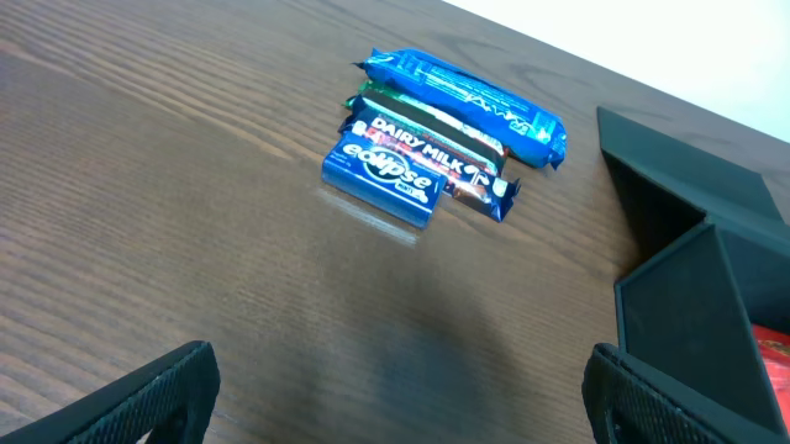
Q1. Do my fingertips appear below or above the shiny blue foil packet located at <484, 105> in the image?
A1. below

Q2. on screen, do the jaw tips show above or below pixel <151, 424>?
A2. above

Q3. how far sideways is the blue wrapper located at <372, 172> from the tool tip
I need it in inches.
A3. 0.6in left

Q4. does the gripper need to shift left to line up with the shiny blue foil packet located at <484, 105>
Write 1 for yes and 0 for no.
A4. 0

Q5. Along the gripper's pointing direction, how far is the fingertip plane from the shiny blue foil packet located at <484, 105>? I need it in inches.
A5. 10.0in

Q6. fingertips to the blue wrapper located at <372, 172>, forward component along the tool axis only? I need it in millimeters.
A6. 179mm

